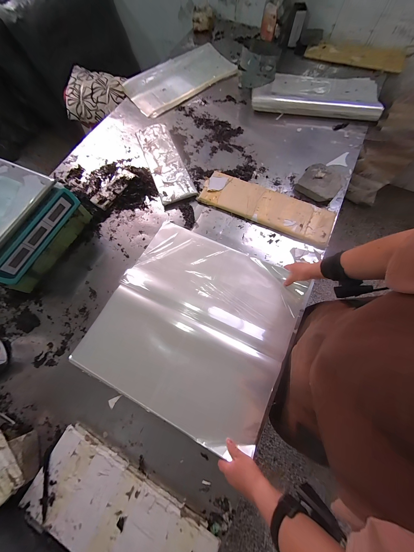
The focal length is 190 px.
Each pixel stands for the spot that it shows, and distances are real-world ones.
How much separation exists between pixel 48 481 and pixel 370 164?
206.9cm

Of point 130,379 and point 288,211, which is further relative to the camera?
point 288,211

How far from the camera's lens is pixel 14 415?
1.720 ft

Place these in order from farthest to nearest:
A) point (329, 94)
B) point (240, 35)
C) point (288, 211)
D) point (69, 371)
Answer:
point (240, 35) > point (329, 94) > point (288, 211) > point (69, 371)

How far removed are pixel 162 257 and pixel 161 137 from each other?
0.617 m

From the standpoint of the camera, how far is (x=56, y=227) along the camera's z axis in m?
0.609

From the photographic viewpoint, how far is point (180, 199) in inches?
30.02

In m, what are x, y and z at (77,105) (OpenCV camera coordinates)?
(-0.834, -1.094, 1.214)

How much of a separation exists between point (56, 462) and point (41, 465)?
0.048m

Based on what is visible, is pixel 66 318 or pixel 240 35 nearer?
pixel 66 318

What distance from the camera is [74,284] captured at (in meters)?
0.658

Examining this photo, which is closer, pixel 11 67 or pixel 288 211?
pixel 288 211

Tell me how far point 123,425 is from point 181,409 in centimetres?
16.3

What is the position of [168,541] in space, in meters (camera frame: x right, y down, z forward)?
(-0.085, 0.588, 0.418)

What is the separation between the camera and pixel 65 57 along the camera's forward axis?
133.2 centimetres

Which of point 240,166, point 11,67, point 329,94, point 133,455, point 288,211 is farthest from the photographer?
point 11,67

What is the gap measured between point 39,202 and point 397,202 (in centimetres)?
221.7

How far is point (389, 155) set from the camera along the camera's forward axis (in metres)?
1.186

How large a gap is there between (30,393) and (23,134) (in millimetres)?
2389

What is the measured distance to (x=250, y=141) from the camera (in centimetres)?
87.8

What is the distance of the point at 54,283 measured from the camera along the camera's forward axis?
2.154 feet

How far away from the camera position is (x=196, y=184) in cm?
80.4

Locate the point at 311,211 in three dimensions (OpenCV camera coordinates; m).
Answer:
(0.393, -0.243, 0.711)
